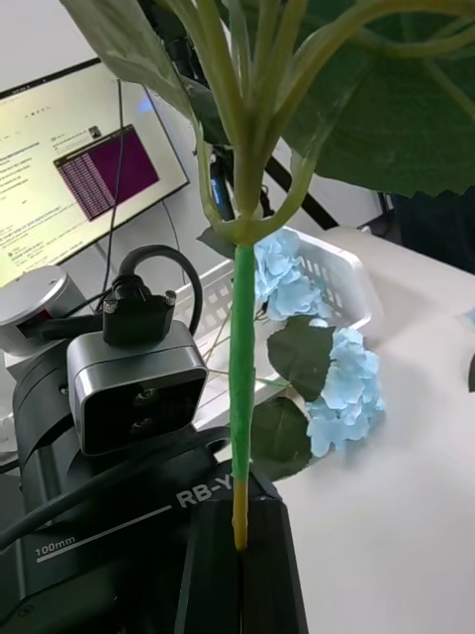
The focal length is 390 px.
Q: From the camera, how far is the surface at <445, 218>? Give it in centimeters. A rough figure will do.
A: 81 centimeters
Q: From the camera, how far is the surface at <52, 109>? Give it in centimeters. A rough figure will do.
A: 152 centimeters
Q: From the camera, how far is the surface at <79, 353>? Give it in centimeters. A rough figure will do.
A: 12 centimeters
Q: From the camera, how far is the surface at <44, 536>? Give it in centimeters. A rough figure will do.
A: 13 centimeters
